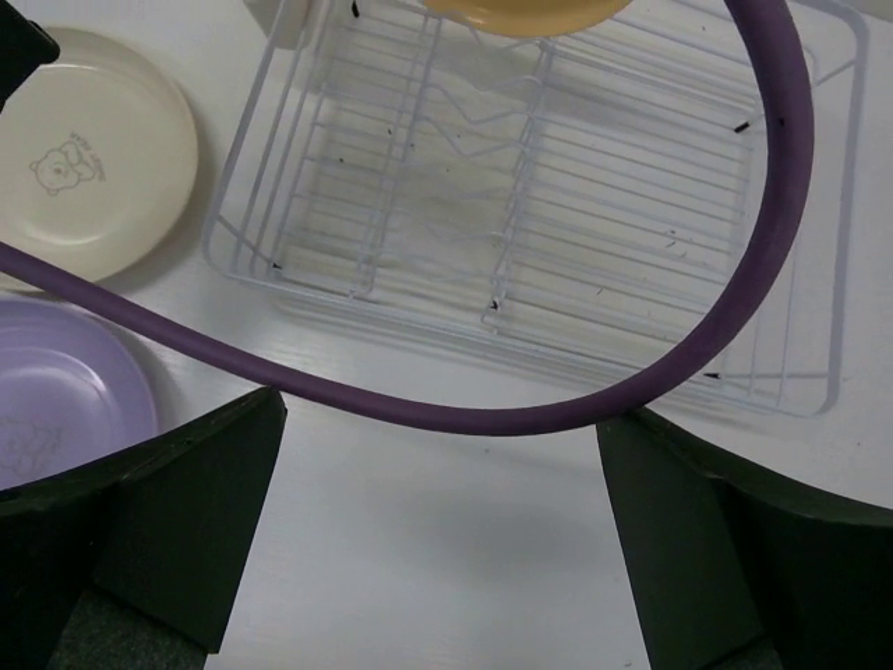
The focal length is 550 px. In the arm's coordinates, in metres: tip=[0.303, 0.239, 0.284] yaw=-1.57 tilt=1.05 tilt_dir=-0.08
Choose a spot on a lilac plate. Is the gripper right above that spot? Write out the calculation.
Lilac plate: at (76, 397)
Spot straight below the gripper: (437, 401)
Gap right in the picture ~ -0.230 m
Gap up in the picture ~ 0.013 m
Picture right, in the arm's axes = (cos(yaw), sin(yaw)) = (cos(-1.57), sin(-1.57)) = (0.001, -1.000)
Picture up, in the arm's axes = (-sin(yaw), cos(yaw)) = (1.000, 0.001)
Move = gap right * picture right + gap up * picture up = -0.230 * (0.001, -1.000) + 0.013 * (1.000, 0.001) = (0.013, 0.230) m
Goal = tip + move = (0.303, 0.239) + (0.013, 0.230) = (0.316, 0.469) m
Length of the move = sqrt(0.013**2 + 0.230**2) = 0.230 m
Lined up (within 0.02 m)? 0.230 >= 0.02, so no
